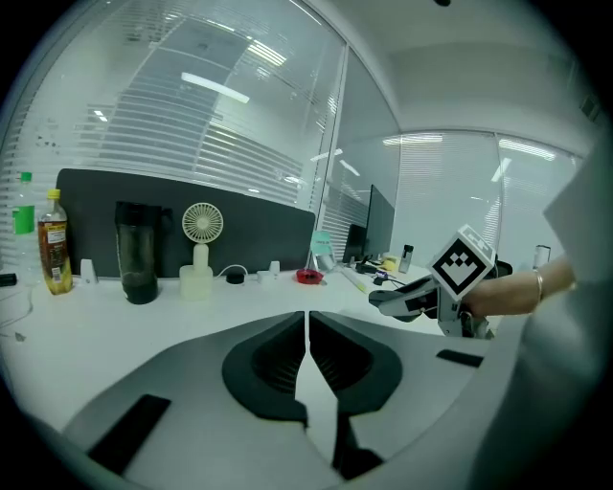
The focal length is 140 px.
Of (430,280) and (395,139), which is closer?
(430,280)

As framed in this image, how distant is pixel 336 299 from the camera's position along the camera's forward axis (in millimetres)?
421

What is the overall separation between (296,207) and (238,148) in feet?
0.989

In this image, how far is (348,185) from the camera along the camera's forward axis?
2.564 ft

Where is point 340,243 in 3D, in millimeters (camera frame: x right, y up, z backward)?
(205, -1, -834)

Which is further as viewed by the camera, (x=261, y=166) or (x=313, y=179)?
(x=313, y=179)

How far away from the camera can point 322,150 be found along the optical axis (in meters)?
0.614

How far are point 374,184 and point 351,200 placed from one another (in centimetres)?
40.1

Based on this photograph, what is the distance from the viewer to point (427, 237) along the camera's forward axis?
128.5 centimetres

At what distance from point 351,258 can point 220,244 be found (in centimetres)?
75.3

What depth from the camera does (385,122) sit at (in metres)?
1.055

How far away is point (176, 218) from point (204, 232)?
0.083 m

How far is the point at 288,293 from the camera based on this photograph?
404mm

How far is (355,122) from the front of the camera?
729 millimetres

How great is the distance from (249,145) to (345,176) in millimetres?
533

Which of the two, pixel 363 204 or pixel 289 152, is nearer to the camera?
pixel 289 152

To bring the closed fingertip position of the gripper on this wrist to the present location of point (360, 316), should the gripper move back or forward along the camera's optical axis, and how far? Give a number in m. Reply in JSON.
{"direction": "forward", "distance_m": 0.232}

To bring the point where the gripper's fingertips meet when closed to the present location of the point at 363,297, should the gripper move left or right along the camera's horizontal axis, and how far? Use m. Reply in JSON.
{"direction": "right", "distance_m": 0.190}

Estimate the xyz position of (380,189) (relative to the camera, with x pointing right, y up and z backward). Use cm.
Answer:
(65.6, 46.8, -114.0)

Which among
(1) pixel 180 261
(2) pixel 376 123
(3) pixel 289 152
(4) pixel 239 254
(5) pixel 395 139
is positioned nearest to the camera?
(1) pixel 180 261

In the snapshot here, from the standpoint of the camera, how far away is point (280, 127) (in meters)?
0.455

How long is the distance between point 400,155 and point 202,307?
2.210m

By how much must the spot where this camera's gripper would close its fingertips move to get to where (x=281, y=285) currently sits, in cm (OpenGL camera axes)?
(-8.5, -8.0, -33.1)

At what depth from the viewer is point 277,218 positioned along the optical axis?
458 mm

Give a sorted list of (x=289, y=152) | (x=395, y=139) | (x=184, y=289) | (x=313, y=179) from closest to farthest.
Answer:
(x=184, y=289) < (x=289, y=152) < (x=313, y=179) < (x=395, y=139)

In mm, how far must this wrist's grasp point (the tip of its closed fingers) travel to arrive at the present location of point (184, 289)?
301

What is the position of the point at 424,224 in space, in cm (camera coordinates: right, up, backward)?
(129.3, 20.6, -130.7)
